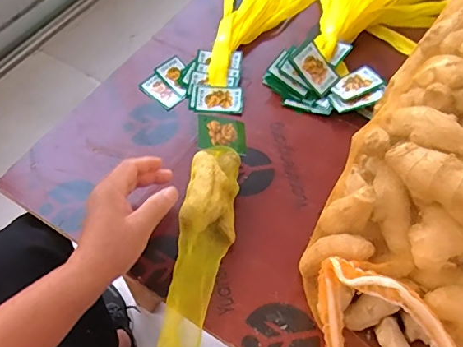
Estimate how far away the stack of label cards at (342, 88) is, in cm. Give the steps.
Edges: (264, 74), (386, 84)
Actual size ~ 15.3 cm
Apparent size = sqrt((386 - 264)**2 + (84 - 74)**2) = 122 px
Focal length ~ 460 px
Distance = focal length * actual size / apparent size = 460 * 15.3 / 122 = 57.7 cm
